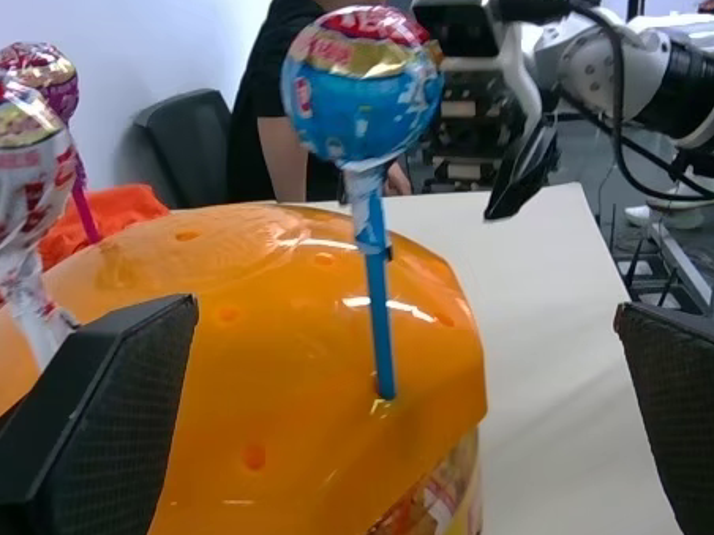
(1) Less than 20 cm from the camera: is that where the surface at (602, 87) is? Yes or no?
Solution: no
(2) How far off is the surface at (462, 130) from whoever took this picture? Tell me briefly.
Solution: Close to 34.0 cm.
(3) Quick one: the surface at (458, 336) or the surface at (601, 90), which is farther out from the camera? Answer in a sentence.
Solution: It would be the surface at (601, 90).
(4) How far from the camera would you say the surface at (106, 382) is? Tell me briefly.
Solution: Depth: 6.9 cm.
(5) i need the depth for the surface at (359, 382)
Tell me briefly.
Solution: Close to 14.9 cm.
(6) How far back from the lens is the surface at (556, 41)? Answer in a sentence.
Solution: I'd say 36.1 cm.
